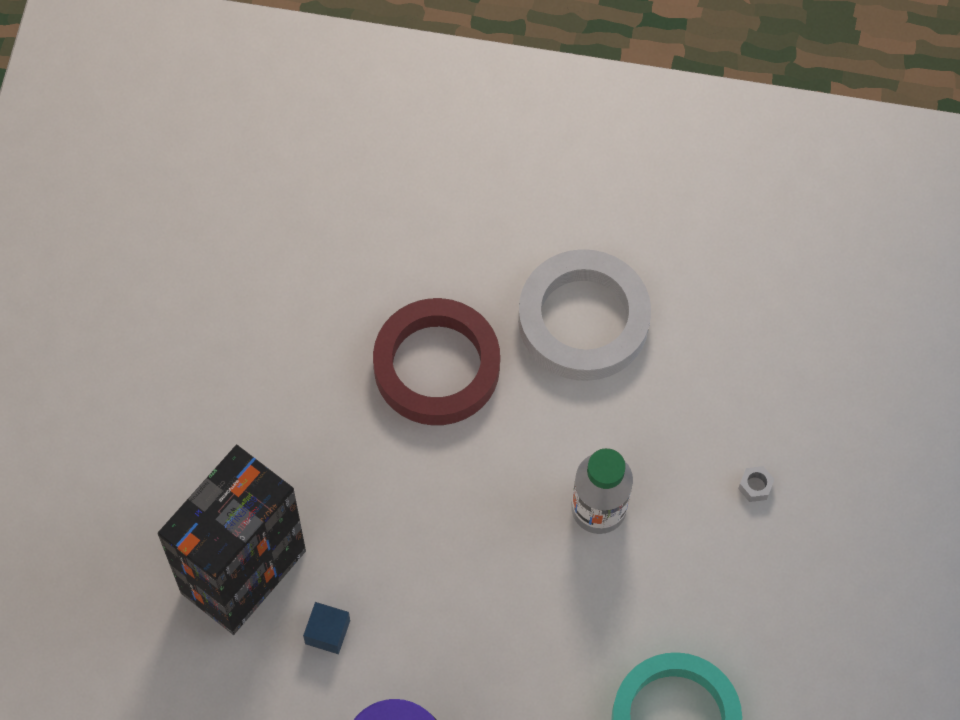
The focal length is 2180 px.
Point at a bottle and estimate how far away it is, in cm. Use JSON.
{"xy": [601, 491], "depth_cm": 175.3}
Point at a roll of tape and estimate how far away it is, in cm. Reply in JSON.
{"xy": [428, 318], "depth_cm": 188.2}
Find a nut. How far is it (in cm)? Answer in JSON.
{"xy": [761, 475], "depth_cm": 184.0}
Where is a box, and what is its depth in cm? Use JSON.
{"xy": [234, 539], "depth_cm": 165.5}
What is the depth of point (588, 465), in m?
1.743
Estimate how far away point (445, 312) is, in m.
1.879
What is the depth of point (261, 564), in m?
1.729
